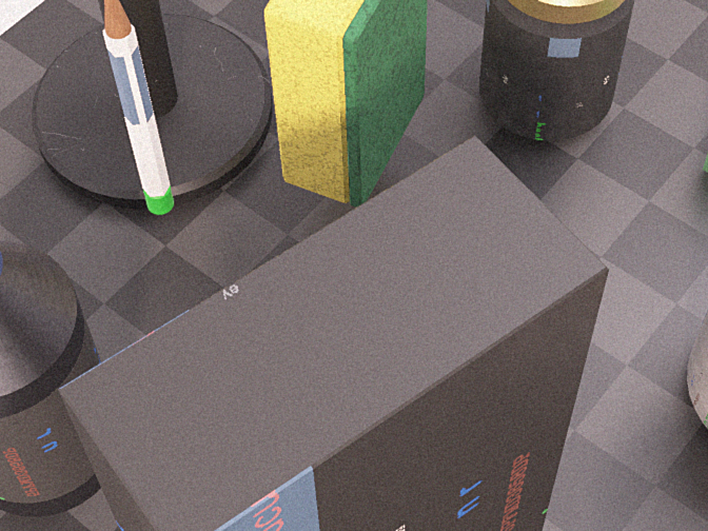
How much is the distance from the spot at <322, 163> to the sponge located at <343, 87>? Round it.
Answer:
6 cm.
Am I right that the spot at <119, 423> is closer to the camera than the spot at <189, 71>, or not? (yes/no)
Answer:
Yes.
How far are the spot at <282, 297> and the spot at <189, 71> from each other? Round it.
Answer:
33 cm.
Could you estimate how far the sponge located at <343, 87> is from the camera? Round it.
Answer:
53 cm.
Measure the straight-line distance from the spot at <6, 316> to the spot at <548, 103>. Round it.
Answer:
29 cm.
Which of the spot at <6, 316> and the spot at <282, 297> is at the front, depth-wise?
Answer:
The spot at <282, 297>.
